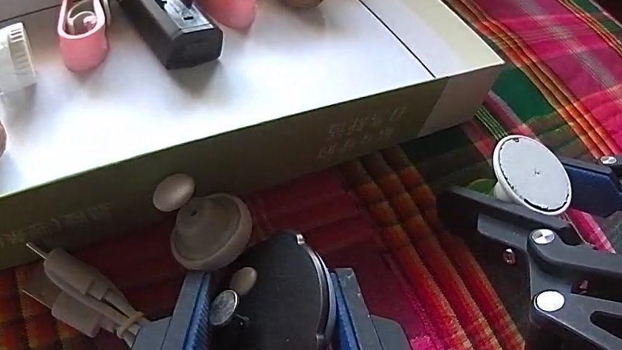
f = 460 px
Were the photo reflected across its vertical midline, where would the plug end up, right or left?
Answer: Right.
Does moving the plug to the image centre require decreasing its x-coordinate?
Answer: No.
